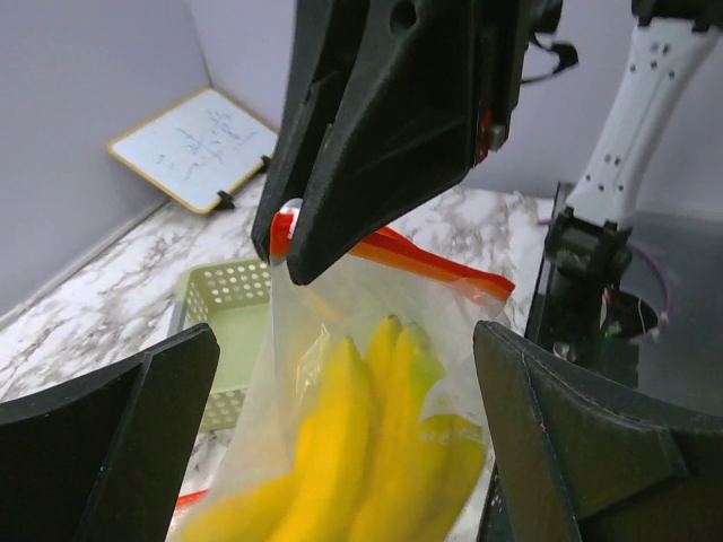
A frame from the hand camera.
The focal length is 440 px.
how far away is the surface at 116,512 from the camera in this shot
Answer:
It's 3.5 inches away.
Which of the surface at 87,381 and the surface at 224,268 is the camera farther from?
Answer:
The surface at 224,268, I'd say.
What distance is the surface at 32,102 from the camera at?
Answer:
25.8 inches from the camera.
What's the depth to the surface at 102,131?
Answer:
30.1 inches or so.
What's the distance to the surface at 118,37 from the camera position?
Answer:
It's 29.7 inches away.
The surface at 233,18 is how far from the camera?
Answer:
Its depth is about 33.4 inches.
